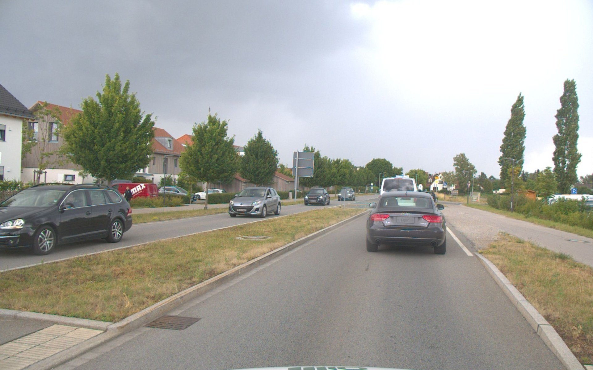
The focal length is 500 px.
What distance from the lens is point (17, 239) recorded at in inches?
397

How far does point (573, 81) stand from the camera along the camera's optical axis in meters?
71.4

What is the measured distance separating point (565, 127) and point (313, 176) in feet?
128

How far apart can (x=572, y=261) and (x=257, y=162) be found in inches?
1528

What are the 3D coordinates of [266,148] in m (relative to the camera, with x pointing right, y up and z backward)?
(-3.41, 3.11, -48.28)

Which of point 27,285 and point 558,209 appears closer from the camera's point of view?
point 27,285

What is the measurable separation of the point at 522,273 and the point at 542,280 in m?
0.58

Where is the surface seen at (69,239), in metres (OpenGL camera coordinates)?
(-5.22, -1.24, -11.22)

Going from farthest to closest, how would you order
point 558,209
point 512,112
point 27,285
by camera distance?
point 512,112, point 558,209, point 27,285

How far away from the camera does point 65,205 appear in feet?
36.5

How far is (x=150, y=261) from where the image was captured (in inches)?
362

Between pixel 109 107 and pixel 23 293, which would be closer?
pixel 23 293

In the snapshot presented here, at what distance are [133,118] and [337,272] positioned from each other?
61.7 feet

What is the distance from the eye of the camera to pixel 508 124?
73.7 meters

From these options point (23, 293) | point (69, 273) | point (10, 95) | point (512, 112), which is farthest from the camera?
point (512, 112)

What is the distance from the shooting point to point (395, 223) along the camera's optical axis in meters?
10.8

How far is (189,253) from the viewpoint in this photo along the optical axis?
1051cm

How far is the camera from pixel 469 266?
9.78m

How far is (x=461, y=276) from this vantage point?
866 cm

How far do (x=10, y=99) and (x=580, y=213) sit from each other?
4113cm

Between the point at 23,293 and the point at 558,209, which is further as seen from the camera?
the point at 558,209

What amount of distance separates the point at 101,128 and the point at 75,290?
754 inches

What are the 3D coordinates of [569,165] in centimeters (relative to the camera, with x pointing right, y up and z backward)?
(3745, 215, -6965)
